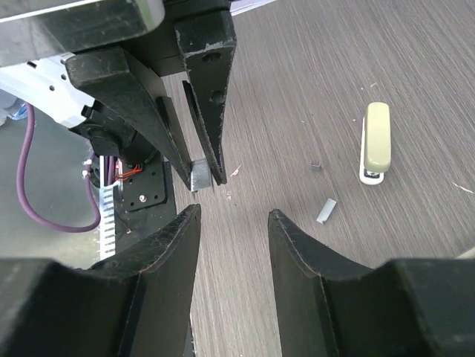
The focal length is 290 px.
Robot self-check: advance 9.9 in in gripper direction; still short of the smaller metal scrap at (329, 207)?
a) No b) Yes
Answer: a
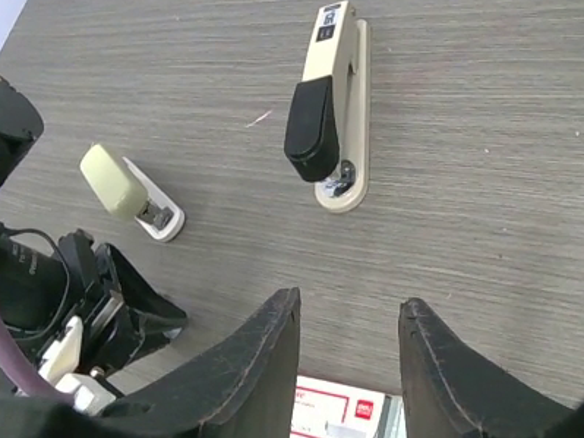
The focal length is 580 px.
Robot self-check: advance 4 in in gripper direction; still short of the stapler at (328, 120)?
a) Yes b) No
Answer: a
